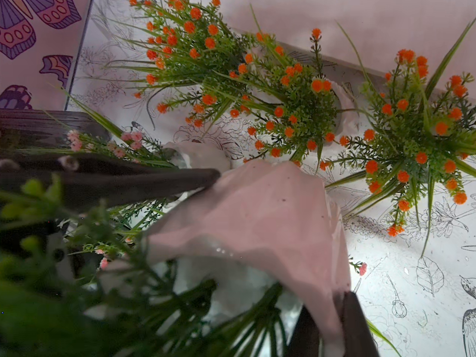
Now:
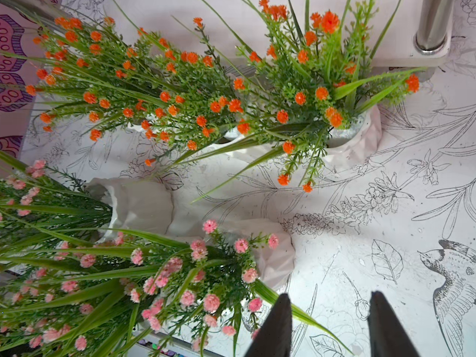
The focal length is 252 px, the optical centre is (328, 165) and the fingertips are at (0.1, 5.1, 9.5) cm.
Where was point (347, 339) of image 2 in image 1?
[380, 327]
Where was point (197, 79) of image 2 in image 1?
[306, 96]
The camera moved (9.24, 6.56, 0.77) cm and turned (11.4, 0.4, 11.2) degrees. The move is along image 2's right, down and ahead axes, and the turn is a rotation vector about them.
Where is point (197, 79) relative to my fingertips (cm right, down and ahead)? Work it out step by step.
Same point in image 1: (306, 96)
Lens distortion: small
Corrected for the turn = (306, 96) rotated by (-11.4, -0.4, -11.2) degrees = (297, 153)
Disparity in x = 297 − 197 = 100 px
Pixels from centre = 297 − 328 = -31 px
Depth = (focal length × move right − pixels from centre × move ahead) ÷ disparity = (252 × 9.24 − (-31) × 0.77) ÷ 100 = (2328.48 − (-23.87)) ÷ 100 = 2352.35 ÷ 100 = 23.5 cm
Right of the camera ≈ -12.3 cm
Down from the camera ≈ -7.5 cm
From the fingertips = (right, down, depth) − fingertips = (-12.3, -7.5, 23.5) − (0.1, 5.1, 9.5) = (-12.4, -12.6, 14.0) cm
Between the fingers? no
